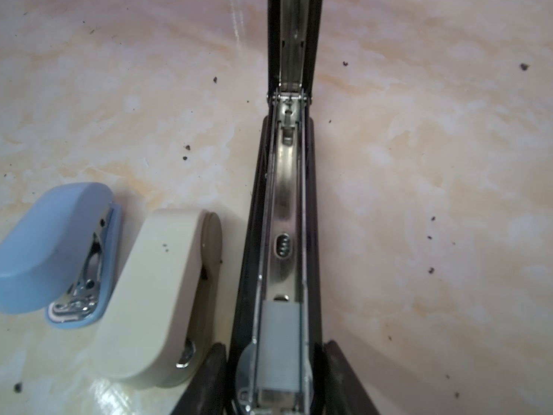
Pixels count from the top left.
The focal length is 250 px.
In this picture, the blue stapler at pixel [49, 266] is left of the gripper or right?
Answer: Left, that's it.
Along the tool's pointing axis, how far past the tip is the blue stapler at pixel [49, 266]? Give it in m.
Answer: The blue stapler at pixel [49, 266] is 0.013 m ahead.
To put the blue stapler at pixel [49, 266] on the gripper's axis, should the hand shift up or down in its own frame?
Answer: In the end effector's frame, pointing straight at the blue stapler at pixel [49, 266] requires the gripper to move up.
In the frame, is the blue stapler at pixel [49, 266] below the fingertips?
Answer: No.
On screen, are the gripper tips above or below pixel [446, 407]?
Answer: The gripper tips appear above pixel [446, 407] in the picture.
